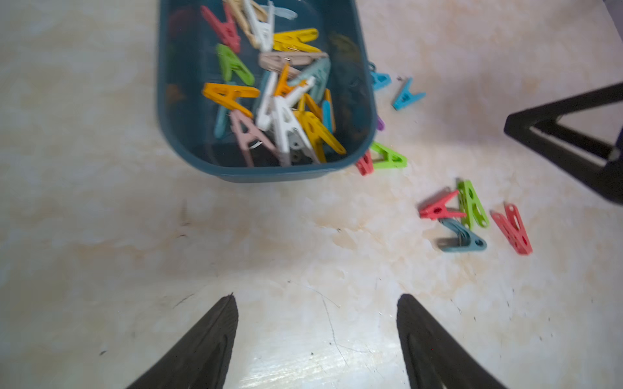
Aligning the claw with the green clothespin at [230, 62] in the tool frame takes 3.2 in to the left and 3.7 in up.
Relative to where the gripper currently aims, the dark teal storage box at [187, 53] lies 4.2 in to the left and 4.0 in up.
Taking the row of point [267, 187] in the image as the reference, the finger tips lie below it.
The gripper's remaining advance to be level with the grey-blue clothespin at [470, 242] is 5.0 in.
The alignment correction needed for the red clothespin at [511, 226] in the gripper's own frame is 9.6 in to the right and 2.8 in down.
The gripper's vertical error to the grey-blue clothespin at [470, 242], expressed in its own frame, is 2.7 in down.
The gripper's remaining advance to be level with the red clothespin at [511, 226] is 6.2 in.
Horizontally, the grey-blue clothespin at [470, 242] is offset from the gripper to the right.
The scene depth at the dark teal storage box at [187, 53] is 7.2 in.
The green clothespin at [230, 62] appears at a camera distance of 8.6 in.
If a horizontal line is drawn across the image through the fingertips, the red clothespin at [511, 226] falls above it.
